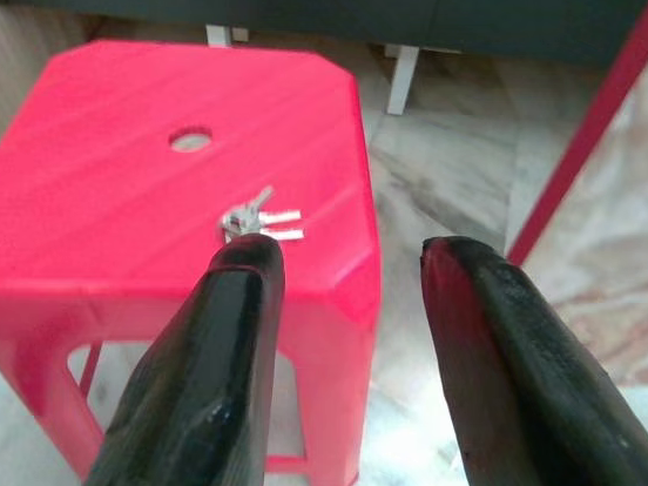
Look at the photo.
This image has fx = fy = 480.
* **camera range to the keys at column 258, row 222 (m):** 0.285
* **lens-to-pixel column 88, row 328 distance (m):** 0.276
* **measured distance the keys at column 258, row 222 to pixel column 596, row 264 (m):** 0.207
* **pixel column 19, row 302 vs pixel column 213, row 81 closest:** pixel column 19, row 302
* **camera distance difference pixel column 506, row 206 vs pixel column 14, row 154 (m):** 0.632
